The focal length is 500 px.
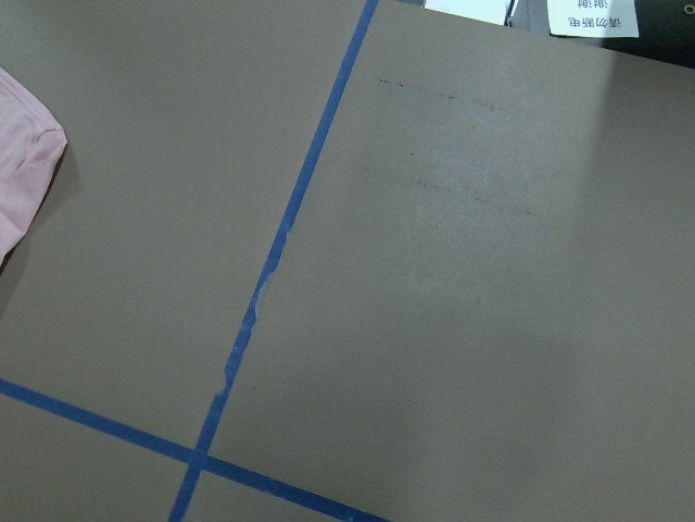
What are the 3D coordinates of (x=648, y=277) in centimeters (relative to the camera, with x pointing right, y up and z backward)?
(22.1, -1.4, -37.0)

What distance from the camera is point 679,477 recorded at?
1.095 ft

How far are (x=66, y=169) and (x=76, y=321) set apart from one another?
5.12 inches

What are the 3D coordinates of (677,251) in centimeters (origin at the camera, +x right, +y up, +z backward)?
(24.5, 0.6, -37.4)

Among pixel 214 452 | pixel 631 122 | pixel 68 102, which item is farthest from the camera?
pixel 68 102

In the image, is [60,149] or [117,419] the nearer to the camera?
[117,419]

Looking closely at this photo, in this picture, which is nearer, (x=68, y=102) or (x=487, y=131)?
(x=487, y=131)

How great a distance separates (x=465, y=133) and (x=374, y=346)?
0.611ft

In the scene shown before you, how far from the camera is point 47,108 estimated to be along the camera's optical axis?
1.420 ft

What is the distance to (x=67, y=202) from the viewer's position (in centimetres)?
40.9

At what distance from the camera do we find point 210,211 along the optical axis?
1.311ft

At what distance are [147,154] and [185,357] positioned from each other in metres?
0.171

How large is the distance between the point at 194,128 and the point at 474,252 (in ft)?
0.818

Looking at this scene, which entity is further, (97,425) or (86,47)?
(86,47)

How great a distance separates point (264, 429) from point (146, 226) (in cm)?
18.3

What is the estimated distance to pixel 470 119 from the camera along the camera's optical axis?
40.9 centimetres

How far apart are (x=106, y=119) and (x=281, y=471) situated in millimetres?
320

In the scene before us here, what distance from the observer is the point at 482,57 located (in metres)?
0.423

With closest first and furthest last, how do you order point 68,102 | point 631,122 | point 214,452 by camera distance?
point 214,452 → point 631,122 → point 68,102

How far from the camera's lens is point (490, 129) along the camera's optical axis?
40.6cm

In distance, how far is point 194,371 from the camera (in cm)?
36.7

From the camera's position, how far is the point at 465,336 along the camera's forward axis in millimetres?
365

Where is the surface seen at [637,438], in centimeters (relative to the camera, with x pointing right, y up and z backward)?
(19.7, -12.2, -34.1)
